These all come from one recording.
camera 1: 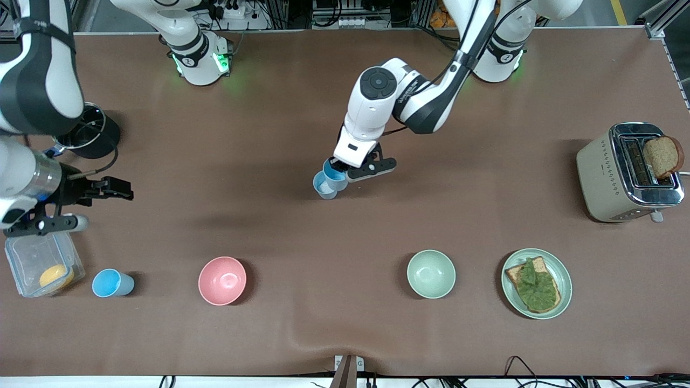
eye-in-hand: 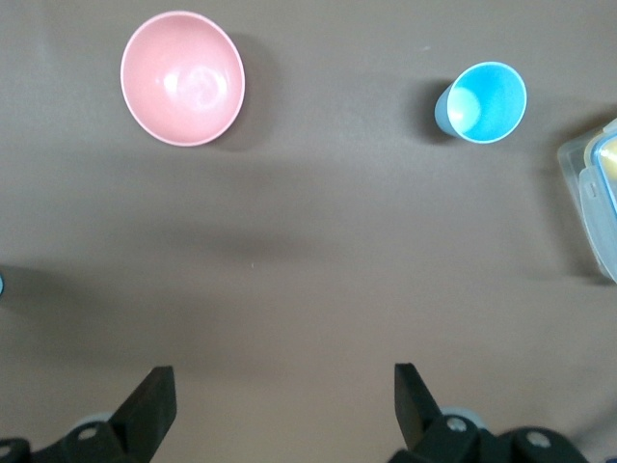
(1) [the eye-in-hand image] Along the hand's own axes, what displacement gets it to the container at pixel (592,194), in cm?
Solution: right 31.0 cm, up 7.4 cm, forward 23.3 cm
